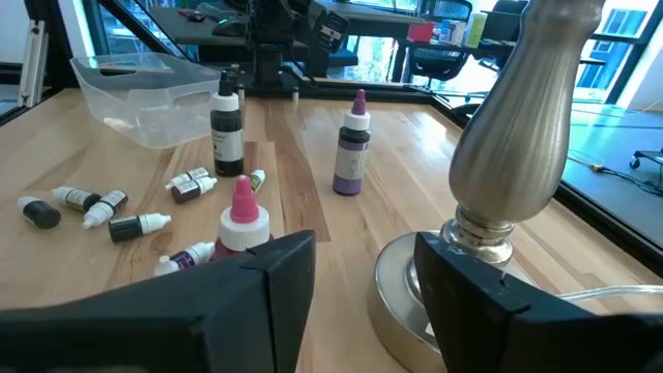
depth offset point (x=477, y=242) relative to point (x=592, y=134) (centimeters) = -324.2
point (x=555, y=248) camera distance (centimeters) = 36.1
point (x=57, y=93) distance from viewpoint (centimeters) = 56.8
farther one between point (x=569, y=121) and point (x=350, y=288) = point (x=350, y=288)
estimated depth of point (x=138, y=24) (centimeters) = 59.0
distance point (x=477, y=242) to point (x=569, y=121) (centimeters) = 8.6
